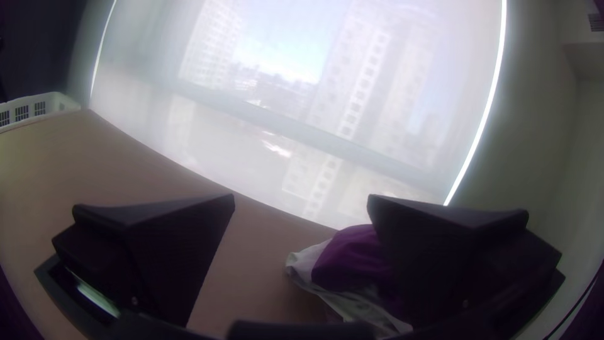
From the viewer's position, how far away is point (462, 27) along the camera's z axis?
0.56m

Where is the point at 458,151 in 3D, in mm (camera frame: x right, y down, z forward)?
(589, 27, 661)

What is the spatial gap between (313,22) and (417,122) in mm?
485

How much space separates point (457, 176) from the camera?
2.236ft

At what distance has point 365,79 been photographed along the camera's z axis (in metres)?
0.66

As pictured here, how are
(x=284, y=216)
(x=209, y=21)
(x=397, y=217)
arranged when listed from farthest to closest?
(x=209, y=21) → (x=284, y=216) → (x=397, y=217)

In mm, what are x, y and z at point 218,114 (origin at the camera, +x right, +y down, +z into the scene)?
(-303, -106, 735)

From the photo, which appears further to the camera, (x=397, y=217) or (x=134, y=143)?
(x=134, y=143)

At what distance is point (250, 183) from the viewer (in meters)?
0.78

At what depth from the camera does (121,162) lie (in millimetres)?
422

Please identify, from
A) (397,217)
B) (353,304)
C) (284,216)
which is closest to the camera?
(397,217)

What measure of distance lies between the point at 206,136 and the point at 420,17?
2.945 ft

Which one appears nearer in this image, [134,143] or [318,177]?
[134,143]

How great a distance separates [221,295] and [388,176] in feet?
2.11

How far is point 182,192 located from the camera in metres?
0.45

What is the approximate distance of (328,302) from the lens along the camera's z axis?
0.27 meters

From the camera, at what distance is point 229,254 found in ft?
1.12

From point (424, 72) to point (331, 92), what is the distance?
1.103ft

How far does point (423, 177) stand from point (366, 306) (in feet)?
1.96

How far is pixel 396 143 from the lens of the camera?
690 mm

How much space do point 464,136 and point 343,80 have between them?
0.51 metres

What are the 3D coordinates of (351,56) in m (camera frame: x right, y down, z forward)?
(0.157, -0.282, 0.647)

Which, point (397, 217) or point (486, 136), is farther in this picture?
point (486, 136)
